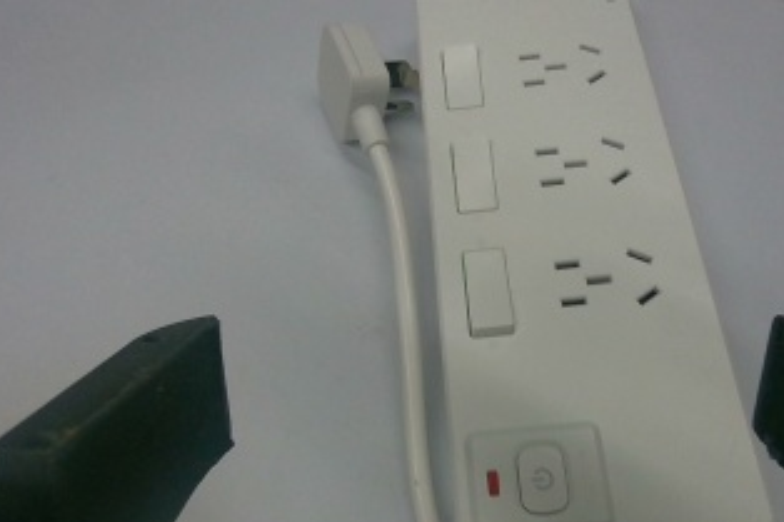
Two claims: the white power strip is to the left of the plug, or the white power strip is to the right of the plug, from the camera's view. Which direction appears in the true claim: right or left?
right
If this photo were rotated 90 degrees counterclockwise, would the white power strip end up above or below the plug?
above
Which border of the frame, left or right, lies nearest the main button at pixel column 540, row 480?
right
